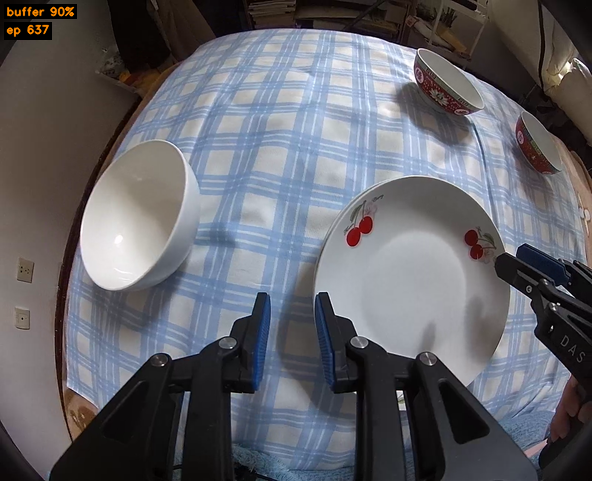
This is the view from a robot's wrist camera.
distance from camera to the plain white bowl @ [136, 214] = 19.6 centimeters
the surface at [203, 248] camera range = 19.4 centimeters
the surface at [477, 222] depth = 15.4 centimeters
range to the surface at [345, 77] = 24.1 centimeters
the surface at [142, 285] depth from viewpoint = 13.9 centimeters
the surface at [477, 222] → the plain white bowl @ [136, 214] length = 32.9 centimeters
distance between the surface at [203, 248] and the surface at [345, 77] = 27.3 centimeters
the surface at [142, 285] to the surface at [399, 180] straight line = 20.8 centimeters
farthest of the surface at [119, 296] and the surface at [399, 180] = the surface at [119, 296]
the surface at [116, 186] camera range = 17.6 centimeters
